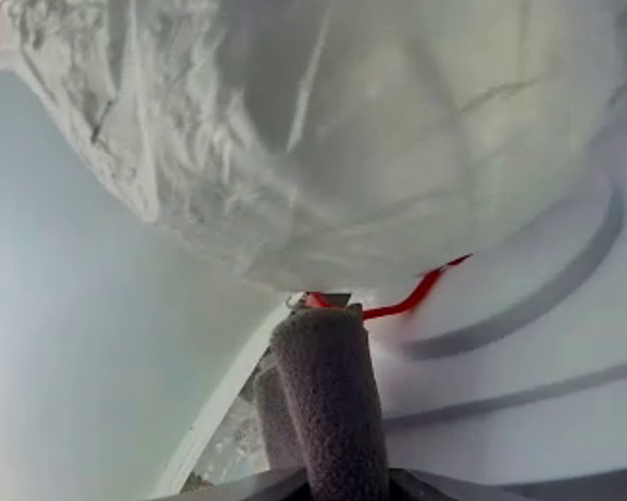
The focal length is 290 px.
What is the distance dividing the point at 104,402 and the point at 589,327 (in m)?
0.62

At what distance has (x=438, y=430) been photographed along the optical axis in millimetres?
91

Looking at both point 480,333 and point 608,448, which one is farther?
point 480,333

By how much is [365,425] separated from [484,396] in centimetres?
5.0

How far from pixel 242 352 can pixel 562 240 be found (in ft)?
2.04

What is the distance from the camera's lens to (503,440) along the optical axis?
0.07 m

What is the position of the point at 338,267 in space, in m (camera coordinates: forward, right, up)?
(0.123, 0.010, -0.007)

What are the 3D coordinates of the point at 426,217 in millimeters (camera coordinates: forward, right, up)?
(103, 41, 13)

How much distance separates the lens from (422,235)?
0.11 meters

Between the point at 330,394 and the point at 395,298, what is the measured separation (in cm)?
7.7

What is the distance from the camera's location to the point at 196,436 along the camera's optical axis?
454 millimetres

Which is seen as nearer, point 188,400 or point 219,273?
point 188,400

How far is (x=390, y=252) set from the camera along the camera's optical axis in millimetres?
114

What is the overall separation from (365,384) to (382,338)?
2.79 inches

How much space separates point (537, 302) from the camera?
3.89 inches

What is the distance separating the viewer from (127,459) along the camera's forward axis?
0.38 meters

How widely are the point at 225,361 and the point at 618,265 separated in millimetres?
638

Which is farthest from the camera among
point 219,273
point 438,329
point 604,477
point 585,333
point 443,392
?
point 219,273

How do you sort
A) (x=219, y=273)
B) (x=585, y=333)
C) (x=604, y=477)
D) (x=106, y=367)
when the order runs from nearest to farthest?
(x=604, y=477), (x=585, y=333), (x=106, y=367), (x=219, y=273)

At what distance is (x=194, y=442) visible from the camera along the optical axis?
44.6 cm

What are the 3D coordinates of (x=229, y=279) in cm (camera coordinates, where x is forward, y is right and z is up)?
(70.1, -20.4, -6.5)

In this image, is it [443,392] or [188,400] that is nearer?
[443,392]

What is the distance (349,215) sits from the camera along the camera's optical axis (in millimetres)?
102
